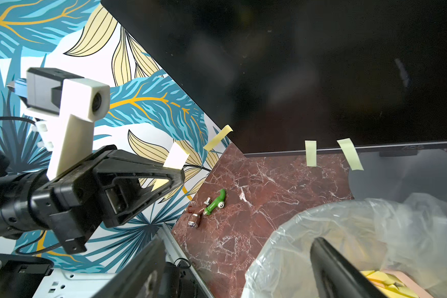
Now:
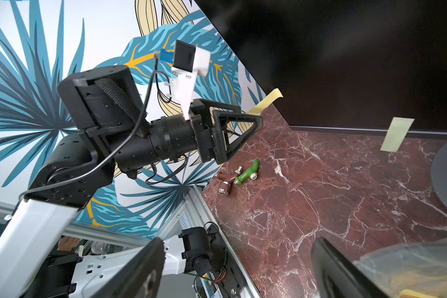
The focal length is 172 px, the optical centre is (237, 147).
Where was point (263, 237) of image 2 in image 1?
[231, 262]
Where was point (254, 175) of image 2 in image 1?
[221, 203]
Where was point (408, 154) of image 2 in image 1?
[334, 170]
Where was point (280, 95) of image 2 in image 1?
[231, 130]
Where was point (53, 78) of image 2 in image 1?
[22, 122]
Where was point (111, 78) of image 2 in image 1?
moved
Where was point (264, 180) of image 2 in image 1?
[231, 207]
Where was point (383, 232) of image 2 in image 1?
hidden
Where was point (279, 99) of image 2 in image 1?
[232, 134]
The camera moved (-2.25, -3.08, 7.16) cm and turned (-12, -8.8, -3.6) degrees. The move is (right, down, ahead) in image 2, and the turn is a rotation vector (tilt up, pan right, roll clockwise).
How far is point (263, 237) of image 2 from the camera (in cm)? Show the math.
Match in image 1: (231, 262)
Lens distortion: small, but non-square pixels can throw off triangulation
Estimated depth ~ 46.3 cm
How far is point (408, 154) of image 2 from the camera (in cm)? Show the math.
Match in image 1: (334, 170)
Lens distortion: small
Without the rotation = (334, 170) rotated by (12, 8.8, 3.6) degrees = (370, 142)
Shift in x = 370 - 408 = -38 px
Pixels from centre = 370 - 237 = 133 px
Depth = (focal length * move right - pixels from centre * move ahead) / shift = (172 * (-2.25) - 133 * 7.16) / (-38) = (-387 - 952.28) / (-38) = -1339.28 / (-38) = 35.2 cm
